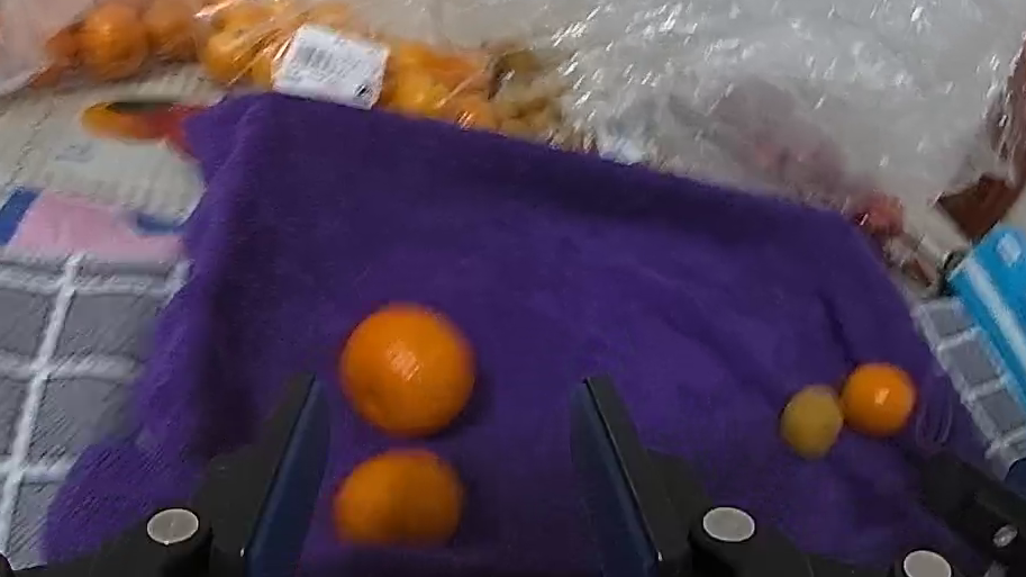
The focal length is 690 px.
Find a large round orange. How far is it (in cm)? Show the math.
Position in the image: (407, 369)
Edges: (359, 323), (455, 419)
Span in pixels = √((455 - 359)² + (419 - 323)²) = 136 px
True span ≈ 4.1 cm
Distance = focal length · true span / span in pixels = 690 · 4.1 / 136 = 20.8 cm
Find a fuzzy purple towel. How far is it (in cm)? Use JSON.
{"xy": [551, 245], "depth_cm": 31.2}
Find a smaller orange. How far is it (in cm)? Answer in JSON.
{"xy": [397, 496], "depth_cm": 16.7}
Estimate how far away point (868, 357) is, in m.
0.296
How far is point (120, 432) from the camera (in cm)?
17.9
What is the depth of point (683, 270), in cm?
32.6
